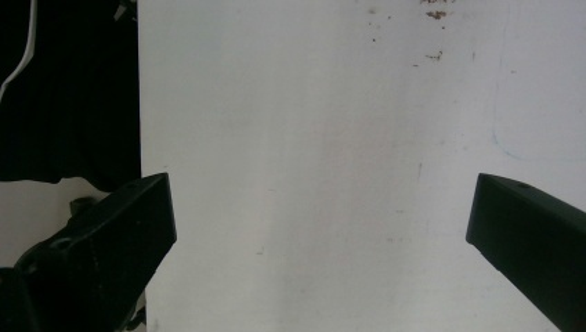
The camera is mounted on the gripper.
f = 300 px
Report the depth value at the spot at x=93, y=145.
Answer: Around 13.1 inches
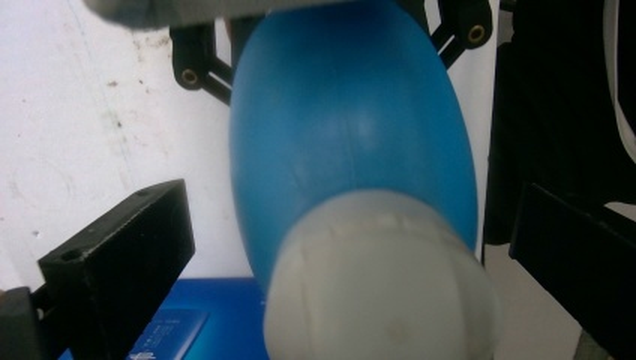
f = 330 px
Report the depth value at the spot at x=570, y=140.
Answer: Around 12.9 inches
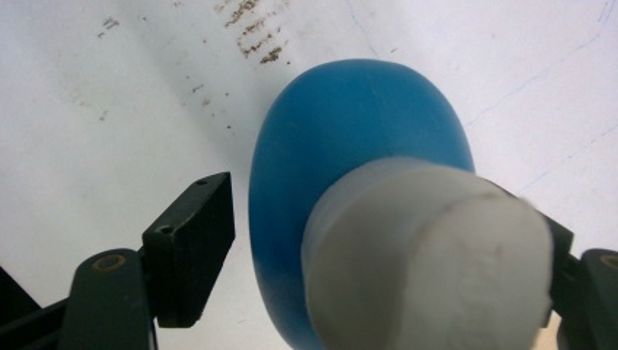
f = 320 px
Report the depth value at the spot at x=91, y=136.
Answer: Around 8.2 inches
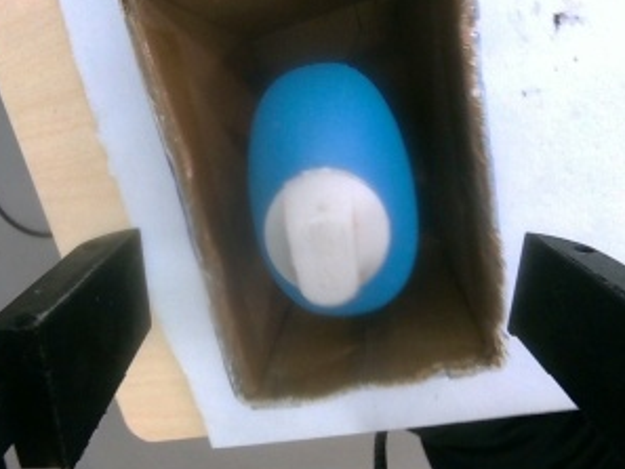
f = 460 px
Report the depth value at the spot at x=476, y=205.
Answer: Around 5.6 inches
